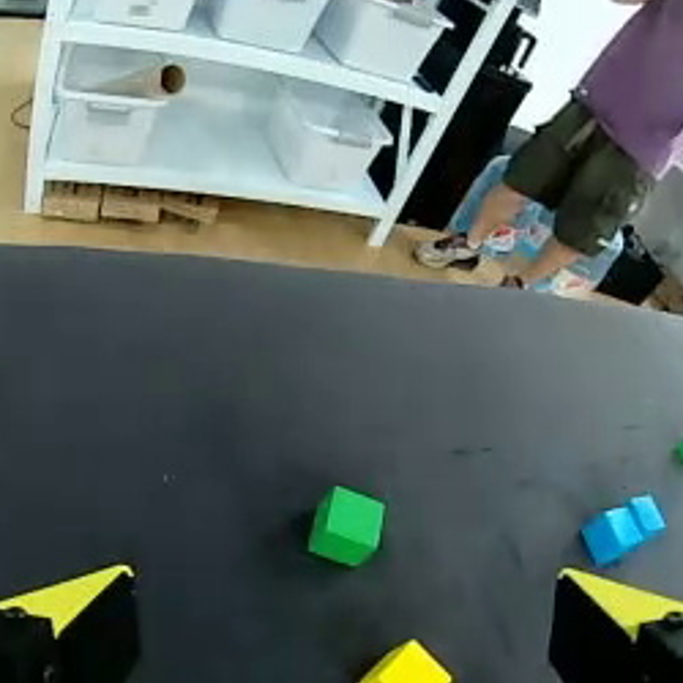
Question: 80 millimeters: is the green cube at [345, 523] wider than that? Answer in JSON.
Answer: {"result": false}

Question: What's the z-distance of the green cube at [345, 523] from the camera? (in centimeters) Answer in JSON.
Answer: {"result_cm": 29}

